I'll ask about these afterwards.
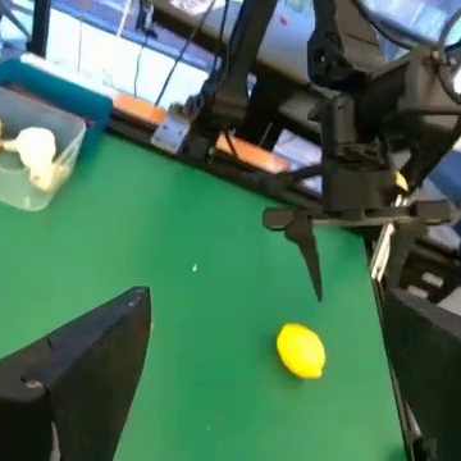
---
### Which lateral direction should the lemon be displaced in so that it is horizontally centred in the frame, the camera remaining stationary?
left

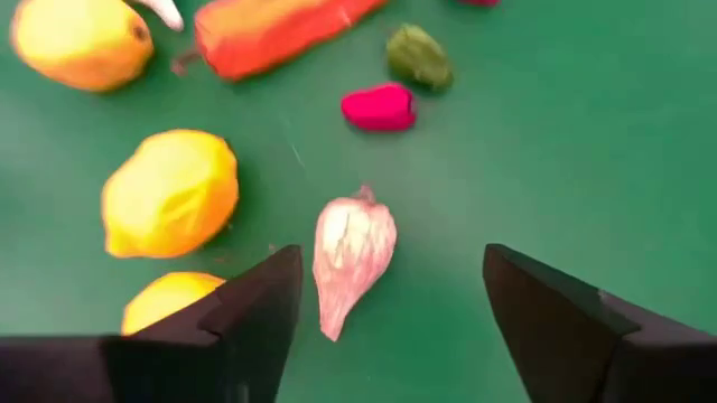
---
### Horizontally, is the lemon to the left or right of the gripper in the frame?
left

